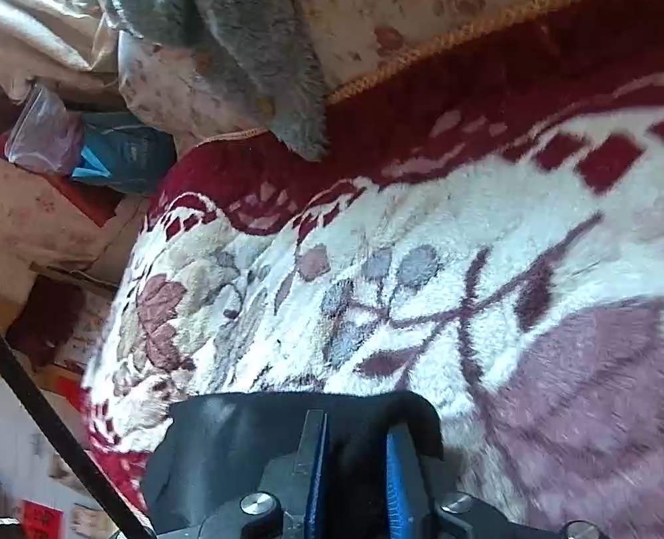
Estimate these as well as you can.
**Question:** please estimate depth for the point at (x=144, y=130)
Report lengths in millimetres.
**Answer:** It's about 928 mm away.

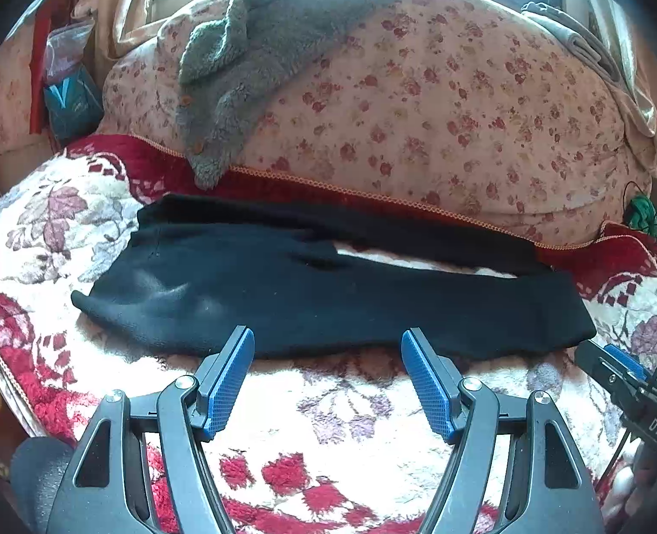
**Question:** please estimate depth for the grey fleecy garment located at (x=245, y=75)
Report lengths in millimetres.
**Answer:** It's about 352 mm away.

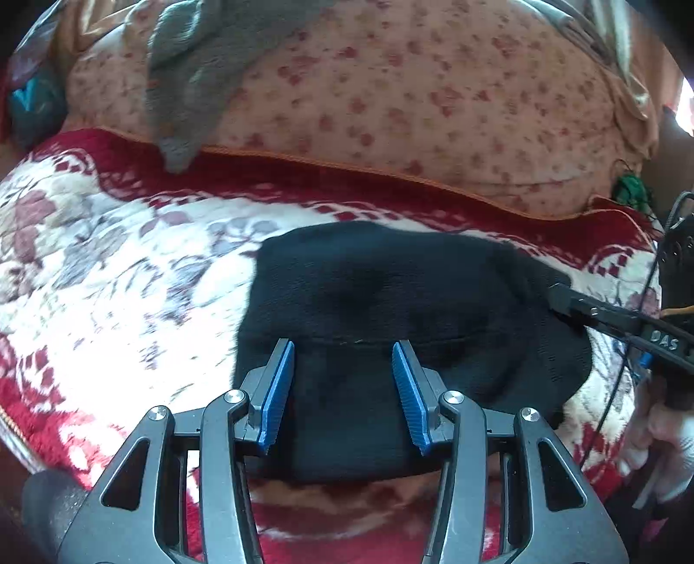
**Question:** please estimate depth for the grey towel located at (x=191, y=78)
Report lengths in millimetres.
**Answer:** It's about 279 mm away.

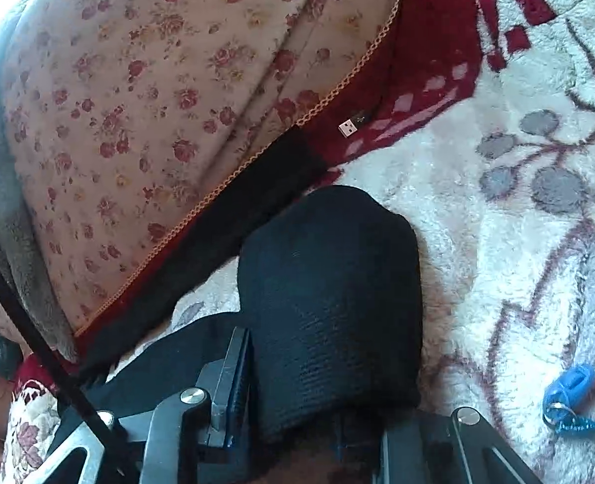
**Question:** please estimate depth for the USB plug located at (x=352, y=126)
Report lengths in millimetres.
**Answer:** It's about 249 mm away.

